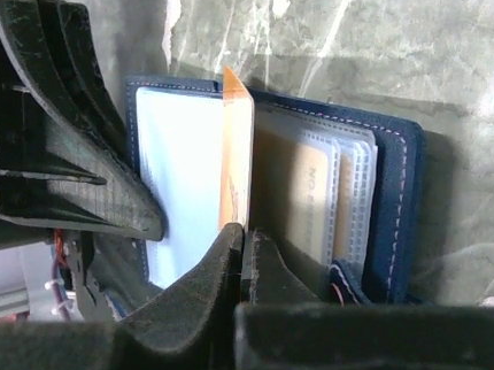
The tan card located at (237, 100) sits 43 mm from the gripper's fingertips.
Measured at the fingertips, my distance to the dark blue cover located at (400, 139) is 57 mm.
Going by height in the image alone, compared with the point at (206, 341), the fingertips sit higher.
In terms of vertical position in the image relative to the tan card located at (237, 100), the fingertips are further down.
